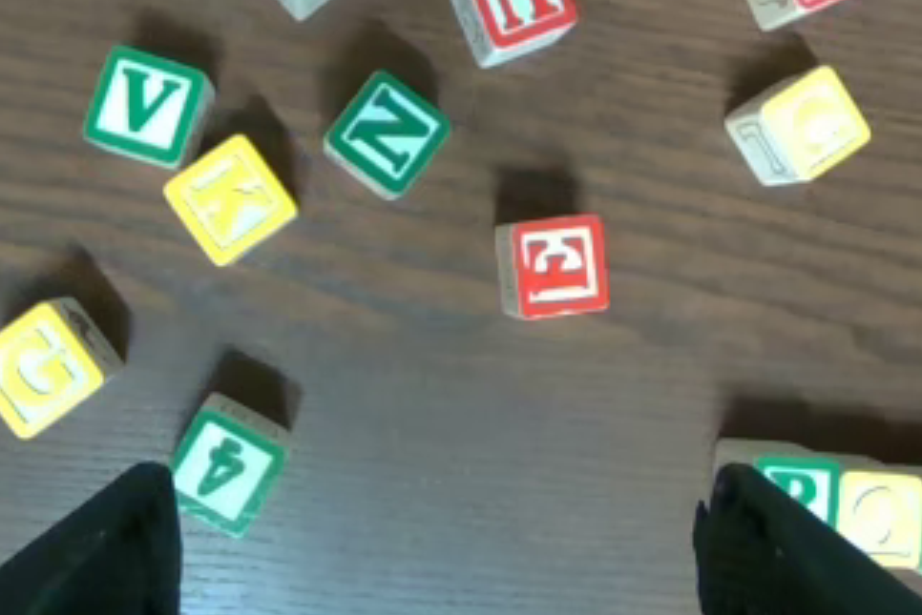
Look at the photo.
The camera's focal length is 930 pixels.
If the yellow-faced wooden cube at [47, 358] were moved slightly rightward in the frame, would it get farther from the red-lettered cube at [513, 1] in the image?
no
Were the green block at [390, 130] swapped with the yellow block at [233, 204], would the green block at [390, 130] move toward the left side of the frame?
yes
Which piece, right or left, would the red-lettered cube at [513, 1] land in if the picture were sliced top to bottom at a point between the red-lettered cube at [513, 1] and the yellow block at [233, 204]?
right
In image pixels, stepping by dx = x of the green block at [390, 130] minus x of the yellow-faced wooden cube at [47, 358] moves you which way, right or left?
right
